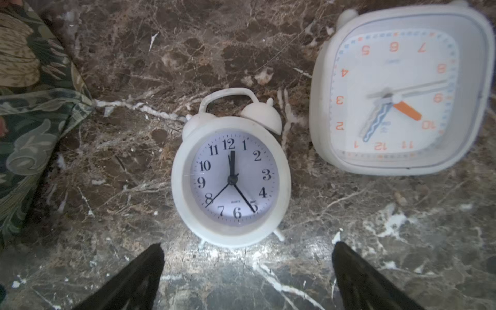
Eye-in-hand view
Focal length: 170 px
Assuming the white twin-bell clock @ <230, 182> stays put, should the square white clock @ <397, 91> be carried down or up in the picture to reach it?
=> Down
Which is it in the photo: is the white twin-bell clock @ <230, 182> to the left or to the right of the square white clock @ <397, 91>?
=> Left
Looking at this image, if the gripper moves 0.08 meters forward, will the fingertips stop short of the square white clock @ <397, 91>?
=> No
